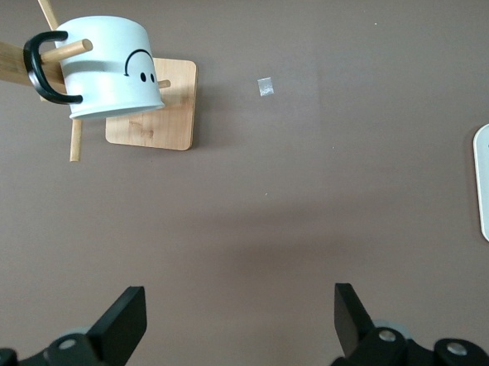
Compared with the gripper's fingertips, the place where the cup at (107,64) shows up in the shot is higher.
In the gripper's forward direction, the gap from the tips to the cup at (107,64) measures 14.8 centimeters.
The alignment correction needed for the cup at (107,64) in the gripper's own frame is 13.6 centimeters to the left and 15.1 centimeters up.
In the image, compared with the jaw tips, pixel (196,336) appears lower.
